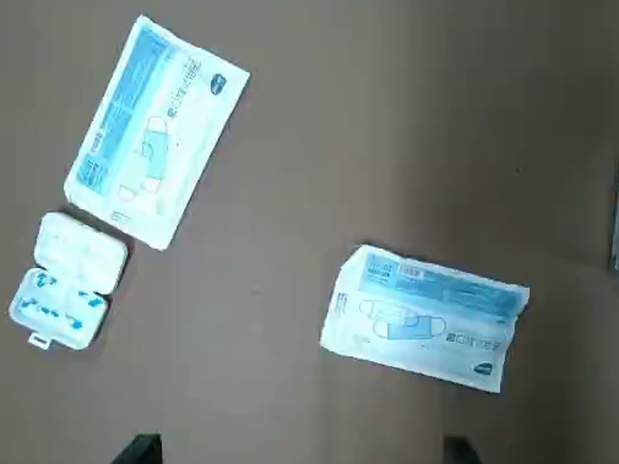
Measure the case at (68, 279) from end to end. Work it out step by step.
Actual size ~ 17.1 cm
Endpoints: (43, 347), (88, 227)
Size in the image = sqrt((88 - 43)**2 + (347 - 227)**2) = 128 px
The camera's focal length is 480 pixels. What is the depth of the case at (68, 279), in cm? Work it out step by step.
Depth = focal length * actual size / size in the image = 480 * 17.1 / 128 = 64.1 cm
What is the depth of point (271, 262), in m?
0.613
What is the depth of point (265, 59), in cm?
57.4
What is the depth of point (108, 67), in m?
0.579
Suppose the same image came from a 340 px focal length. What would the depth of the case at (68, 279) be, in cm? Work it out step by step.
Depth = focal length * actual size / size in the image = 340 * 17.1 / 128 = 45.4 cm
